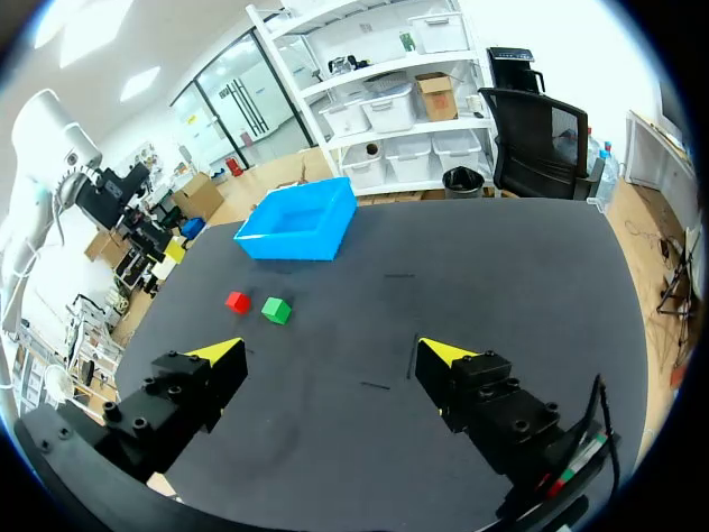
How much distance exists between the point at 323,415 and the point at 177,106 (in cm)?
534.6

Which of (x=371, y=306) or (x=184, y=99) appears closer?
(x=371, y=306)

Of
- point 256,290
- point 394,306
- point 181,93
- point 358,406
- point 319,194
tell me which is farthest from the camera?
point 181,93

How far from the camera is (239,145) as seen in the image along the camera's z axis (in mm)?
3438

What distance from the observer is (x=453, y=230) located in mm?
364

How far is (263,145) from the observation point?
11.124 ft

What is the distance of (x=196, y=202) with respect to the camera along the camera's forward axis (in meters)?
2.585

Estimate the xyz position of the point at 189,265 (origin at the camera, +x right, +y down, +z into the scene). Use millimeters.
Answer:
(-523, 1, 622)

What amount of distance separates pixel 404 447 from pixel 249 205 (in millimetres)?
2700

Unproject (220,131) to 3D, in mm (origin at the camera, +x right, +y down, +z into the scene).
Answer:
(-2377, -2412, 3262)

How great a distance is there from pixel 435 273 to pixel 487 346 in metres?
0.129

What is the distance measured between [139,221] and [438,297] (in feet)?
1.370

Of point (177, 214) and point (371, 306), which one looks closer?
point (371, 306)

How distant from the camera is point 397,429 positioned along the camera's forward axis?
20.8 cm

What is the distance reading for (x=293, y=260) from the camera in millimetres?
451

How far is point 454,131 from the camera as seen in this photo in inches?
52.33

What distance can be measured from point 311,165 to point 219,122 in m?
2.336

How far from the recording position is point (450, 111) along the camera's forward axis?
1043 mm

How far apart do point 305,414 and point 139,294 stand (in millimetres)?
3669

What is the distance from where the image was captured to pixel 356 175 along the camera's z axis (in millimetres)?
1571

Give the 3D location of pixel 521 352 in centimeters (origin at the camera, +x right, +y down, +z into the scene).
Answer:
(19.1, 9.9, 20.8)

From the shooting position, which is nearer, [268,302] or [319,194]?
[268,302]

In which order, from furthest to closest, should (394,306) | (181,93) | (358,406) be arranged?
(181,93) > (394,306) > (358,406)
